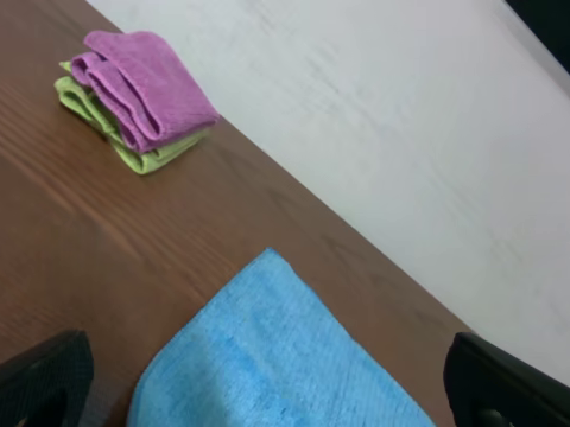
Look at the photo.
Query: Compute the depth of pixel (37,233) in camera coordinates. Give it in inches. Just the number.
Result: 10.0
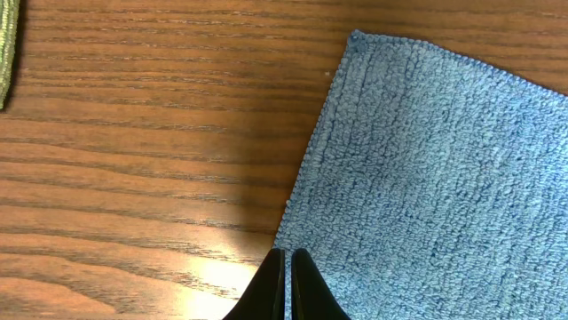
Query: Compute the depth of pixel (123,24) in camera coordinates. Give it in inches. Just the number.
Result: 4.9
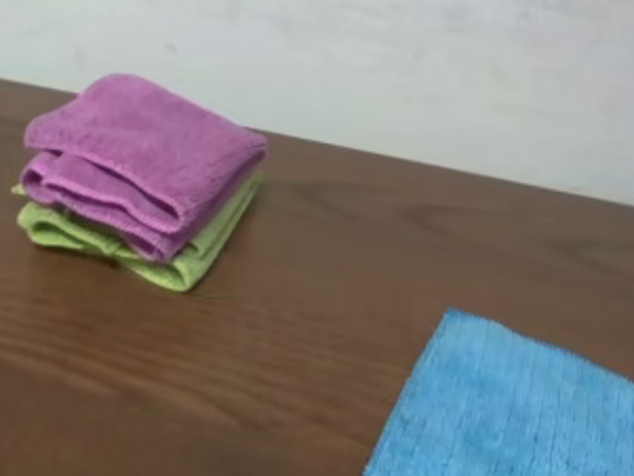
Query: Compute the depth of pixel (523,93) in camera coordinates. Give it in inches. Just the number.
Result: 24.4
